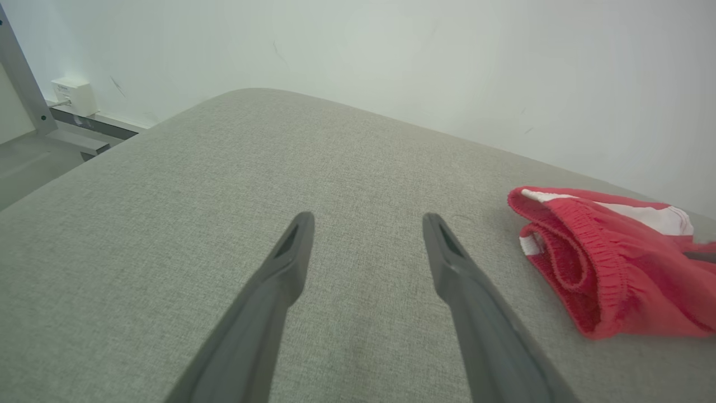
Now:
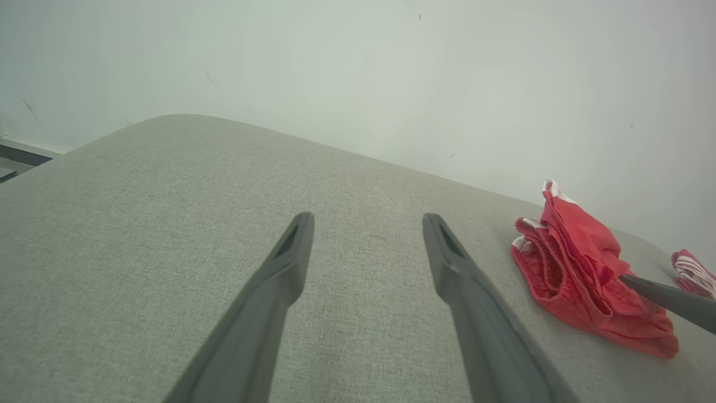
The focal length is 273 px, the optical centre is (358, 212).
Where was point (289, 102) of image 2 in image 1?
[354, 74]
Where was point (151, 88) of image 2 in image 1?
[222, 63]
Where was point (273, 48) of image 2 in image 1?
[341, 17]
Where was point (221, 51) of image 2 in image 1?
[289, 22]
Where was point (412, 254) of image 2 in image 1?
[503, 237]
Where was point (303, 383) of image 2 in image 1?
[401, 362]
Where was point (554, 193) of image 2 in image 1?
moved
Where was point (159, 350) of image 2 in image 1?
hidden
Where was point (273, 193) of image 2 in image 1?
[353, 166]
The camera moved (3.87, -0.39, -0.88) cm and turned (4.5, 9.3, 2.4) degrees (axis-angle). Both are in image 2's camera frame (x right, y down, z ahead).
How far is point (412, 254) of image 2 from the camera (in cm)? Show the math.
Match in image 1: (503, 237)
Lens distortion: small
Without the rotation = (503, 237) rotated by (-4.5, -9.3, -2.4) degrees = (453, 252)
Disparity in x = 453 - 412 = 41 px
Pixels from centre = 453 - 358 = 95 px
Depth = (focal length * move right - pixels from centre * move ahead) / disparity = (273 * 3.87 - 95 * (-0.88)) / 41 = (1056.51 - (-83.6)) / 41 = 1140.11 / 41 = 27.8 cm
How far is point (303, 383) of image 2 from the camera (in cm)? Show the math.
Match in image 1: (401, 362)
Lens distortion: small
Without the rotation = (401, 362) rotated by (-4.5, -9.3, -2.4) degrees = (364, 388)
Disparity in x = 364 - 303 = 61 px
Pixels from centre = 364 - 358 = 6 px
Depth = (focal length * move right - pixels from centre * move ahead) / disparity = (273 * 3.87 - 6 * (-0.88)) / 61 = (1056.51 - (-5.28)) / 61 = 1061.79 / 61 = 17.4 cm
